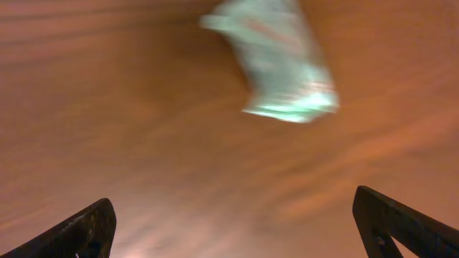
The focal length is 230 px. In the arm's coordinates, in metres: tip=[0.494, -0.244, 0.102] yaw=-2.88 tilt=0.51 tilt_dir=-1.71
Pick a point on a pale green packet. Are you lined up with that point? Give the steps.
Pale green packet: pixel (295, 96)
Going straight down, the gripper lands at: (201, 173)
Offset right in the picture ≈ 0.070 m
Offset up in the picture ≈ 0.064 m
Picture right, in the arm's axes = (cos(yaw), sin(yaw)) = (cos(-2.88), sin(-2.88)) = (-0.966, -0.259)
Picture up, in the arm's axes = (-sin(yaw), cos(yaw)) = (0.259, -0.966)
Move = offset right × picture right + offset up × picture up = 0.070 × (-0.966, -0.259) + 0.064 × (0.259, -0.966) = (-0.051, -0.080) m
New position = tip + move = (0.494, -0.244) + (-0.051, -0.080) = (0.443, -0.324) m
Distance to move = √((-0.051)² + (-0.080)²) = 0.095 m
Lined up (within 0.02 m)? 0.095 ≥ 0.02, so no
